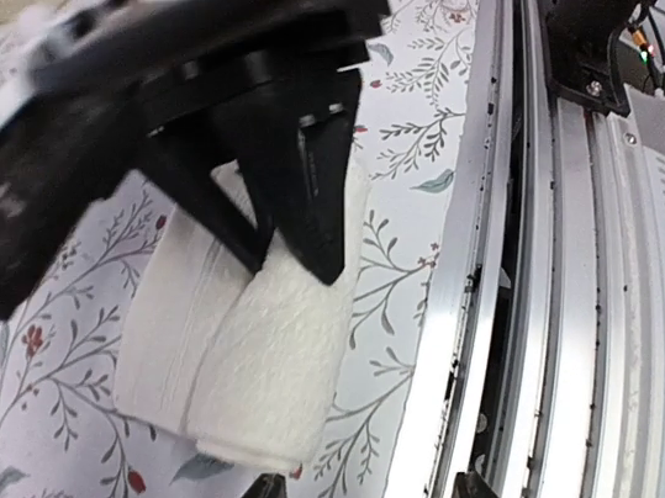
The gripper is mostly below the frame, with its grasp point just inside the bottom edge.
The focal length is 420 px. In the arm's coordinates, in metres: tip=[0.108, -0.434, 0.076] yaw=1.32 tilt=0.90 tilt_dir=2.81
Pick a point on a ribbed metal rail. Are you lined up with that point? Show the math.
Ribbed metal rail: at (571, 300)
Going straight down, the gripper lands at: (353, 483)
Offset right in the picture ≈ 0.110 m
Offset up in the picture ≈ 0.083 m
Picture right, in the arm's axes = (cos(yaw), sin(yaw)) = (cos(1.32), sin(1.32)) = (0.248, 0.969)
Picture up, in the arm's axes = (-sin(yaw), cos(yaw)) = (-0.969, 0.248)
Move = offset right * picture right + offset up * picture up = 0.110 * (0.248, 0.969) + 0.083 * (-0.969, 0.248) = (-0.053, 0.127) m
Target = tip + move = (0.108, -0.434) + (-0.053, 0.127) = (0.055, -0.307) m
Length of the move = sqrt((-0.053)^2 + 0.127^2) = 0.138 m
Lined up (within 0.02 m)? 0.138 >= 0.02, so no
